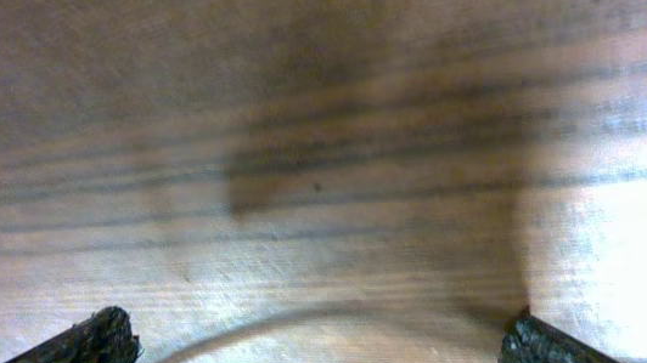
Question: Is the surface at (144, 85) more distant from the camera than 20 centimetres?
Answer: No.

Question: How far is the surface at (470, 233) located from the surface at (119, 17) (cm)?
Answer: I get 9.6 centimetres.

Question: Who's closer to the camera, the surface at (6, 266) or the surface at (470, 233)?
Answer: The surface at (470, 233), I think.

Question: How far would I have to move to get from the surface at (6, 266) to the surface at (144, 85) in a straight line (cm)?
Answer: That's roughly 10.6 centimetres.

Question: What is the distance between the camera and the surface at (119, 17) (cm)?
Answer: That's 9.4 centimetres.

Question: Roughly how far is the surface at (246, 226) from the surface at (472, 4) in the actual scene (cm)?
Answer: I get 7.4 centimetres.

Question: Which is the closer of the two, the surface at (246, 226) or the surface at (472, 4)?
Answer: The surface at (472, 4) sits closer.

